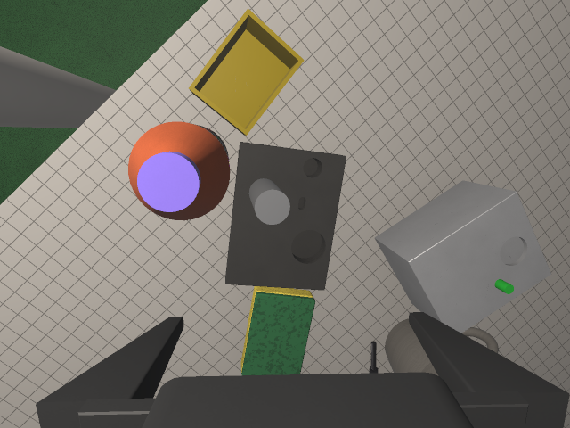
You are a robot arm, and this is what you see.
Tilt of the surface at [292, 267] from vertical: 90 degrees
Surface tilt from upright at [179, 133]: 30 degrees
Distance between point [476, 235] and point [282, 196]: 17.6 cm
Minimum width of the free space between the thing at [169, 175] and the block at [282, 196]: 0.8 cm
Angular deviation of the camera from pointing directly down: 15 degrees
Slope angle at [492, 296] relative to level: 0 degrees
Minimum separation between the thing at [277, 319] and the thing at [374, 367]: 8.0 cm
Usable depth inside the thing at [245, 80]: 4.1 cm
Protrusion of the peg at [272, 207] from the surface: 6.6 cm
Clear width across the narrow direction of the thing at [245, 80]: 5.0 cm
